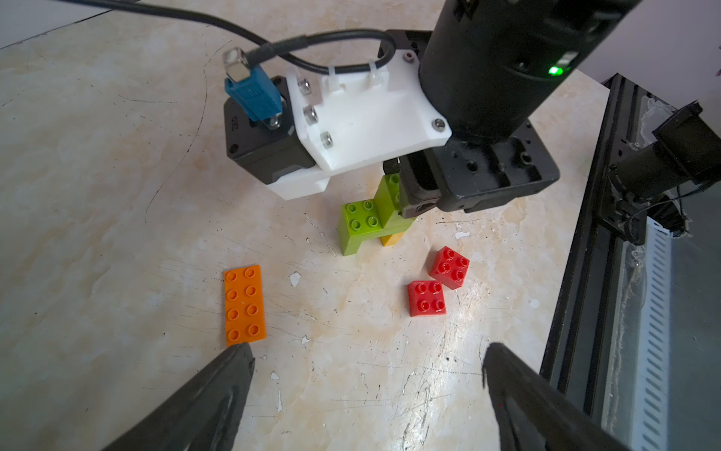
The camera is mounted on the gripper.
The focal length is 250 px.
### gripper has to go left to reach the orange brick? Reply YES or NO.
YES.

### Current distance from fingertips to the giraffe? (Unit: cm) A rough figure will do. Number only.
14

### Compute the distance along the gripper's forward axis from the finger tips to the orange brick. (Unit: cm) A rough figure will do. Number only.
11

